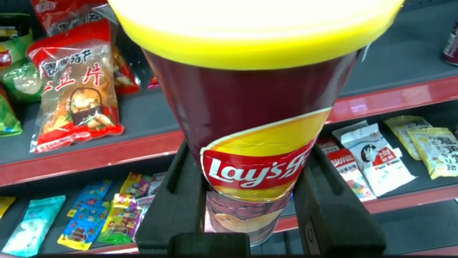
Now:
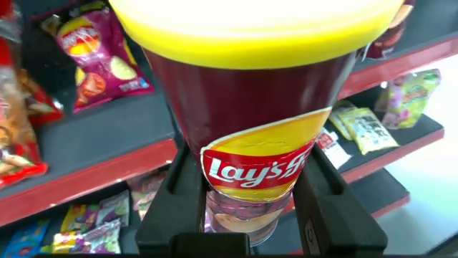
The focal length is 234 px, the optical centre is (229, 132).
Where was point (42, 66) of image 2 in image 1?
[129, 46]
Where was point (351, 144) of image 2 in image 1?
[418, 164]
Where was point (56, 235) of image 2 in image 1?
[115, 194]
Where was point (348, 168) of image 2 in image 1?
[406, 191]
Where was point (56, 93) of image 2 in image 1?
[137, 70]
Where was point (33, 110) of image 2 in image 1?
[118, 81]
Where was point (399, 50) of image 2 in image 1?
out of view
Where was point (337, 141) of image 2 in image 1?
[401, 158]
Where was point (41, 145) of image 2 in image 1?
[120, 111]
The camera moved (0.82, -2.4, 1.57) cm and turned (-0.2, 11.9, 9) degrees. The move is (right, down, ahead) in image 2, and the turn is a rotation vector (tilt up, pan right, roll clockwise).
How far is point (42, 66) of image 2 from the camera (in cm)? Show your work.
Same point in image 1: (129, 46)
Lens distortion: small
Without the rotation = (129, 46) rotated by (0.2, -11.9, -9) degrees = (50, 57)
Shift in y = 57 − 66 = -9 px, too small to triangulate
Depth by eye ≈ 50.5 cm
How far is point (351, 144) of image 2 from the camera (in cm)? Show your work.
Same point in image 1: (418, 164)
Lens distortion: small
Without the rotation = (418, 164) rotated by (0.2, -11.9, -9) degrees = (351, 137)
Shift in y = 137 − 144 = -7 px, too small to triangulate
Depth by eye ≈ 81.2 cm
